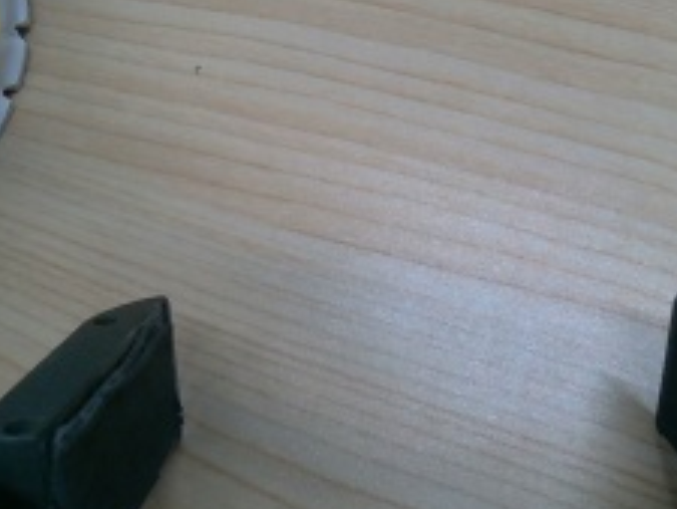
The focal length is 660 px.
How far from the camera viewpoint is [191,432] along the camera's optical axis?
0.105 metres

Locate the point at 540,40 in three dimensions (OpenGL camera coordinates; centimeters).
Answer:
(4.6, 4.9, -14.9)

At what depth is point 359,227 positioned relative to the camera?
125 mm

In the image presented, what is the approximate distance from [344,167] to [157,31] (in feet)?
0.195

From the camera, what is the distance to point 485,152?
0.436ft

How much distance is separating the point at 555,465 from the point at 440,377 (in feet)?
0.074

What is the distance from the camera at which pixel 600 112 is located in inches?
5.39

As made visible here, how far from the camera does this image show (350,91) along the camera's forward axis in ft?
0.469

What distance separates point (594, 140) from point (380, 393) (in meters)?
0.070

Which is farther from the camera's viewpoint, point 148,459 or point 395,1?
point 395,1

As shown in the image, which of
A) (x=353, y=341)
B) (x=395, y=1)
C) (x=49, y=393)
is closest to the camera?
(x=49, y=393)

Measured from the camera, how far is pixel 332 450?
0.337 feet

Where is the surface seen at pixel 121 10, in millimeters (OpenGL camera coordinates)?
(-51, 58, -160)

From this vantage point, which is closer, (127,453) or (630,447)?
(127,453)

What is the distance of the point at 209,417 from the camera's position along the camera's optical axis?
107 mm

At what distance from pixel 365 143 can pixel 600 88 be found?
5.3 cm

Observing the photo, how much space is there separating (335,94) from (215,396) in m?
0.070

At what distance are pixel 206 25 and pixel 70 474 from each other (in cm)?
11.9

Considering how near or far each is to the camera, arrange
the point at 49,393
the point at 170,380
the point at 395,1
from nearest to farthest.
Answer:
the point at 49,393 → the point at 170,380 → the point at 395,1

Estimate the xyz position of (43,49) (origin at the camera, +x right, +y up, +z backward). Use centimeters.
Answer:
(-6.7, 4.6, -15.4)

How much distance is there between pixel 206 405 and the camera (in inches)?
4.24

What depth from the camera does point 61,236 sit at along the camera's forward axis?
0.126 metres

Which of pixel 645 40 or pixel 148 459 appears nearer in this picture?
pixel 148 459
